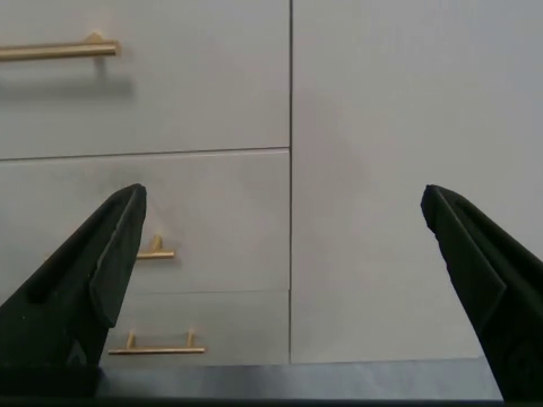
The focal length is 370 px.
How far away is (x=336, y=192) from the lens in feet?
1.234

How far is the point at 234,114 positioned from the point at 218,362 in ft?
1.561

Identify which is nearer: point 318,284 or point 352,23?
point 352,23

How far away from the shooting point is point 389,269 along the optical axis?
473 millimetres

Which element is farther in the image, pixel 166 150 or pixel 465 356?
pixel 465 356

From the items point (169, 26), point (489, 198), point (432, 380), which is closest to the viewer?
point (169, 26)

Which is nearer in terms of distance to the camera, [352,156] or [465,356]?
[352,156]

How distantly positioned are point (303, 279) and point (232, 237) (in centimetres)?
12.1

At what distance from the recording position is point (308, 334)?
1.873ft

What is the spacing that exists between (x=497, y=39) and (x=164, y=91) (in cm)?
25.6

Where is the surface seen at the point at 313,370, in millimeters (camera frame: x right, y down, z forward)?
(80, 318, 696)

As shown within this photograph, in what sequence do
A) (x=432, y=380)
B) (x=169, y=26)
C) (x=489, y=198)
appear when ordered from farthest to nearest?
(x=432, y=380), (x=489, y=198), (x=169, y=26)

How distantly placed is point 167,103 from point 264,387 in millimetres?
572

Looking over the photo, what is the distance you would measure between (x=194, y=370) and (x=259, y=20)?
65.2cm

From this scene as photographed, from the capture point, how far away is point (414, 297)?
1.724 ft

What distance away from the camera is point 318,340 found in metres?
0.591

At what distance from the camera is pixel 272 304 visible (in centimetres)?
50.8

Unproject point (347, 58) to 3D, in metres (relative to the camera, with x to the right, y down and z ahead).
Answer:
(0.058, -0.111, 0.281)

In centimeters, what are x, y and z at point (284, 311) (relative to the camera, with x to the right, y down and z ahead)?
(1.8, 15.5, 52.3)

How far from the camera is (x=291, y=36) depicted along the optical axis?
267 millimetres

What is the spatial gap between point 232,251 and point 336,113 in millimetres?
203

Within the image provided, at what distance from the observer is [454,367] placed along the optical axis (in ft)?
2.285

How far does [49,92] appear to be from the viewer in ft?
0.943
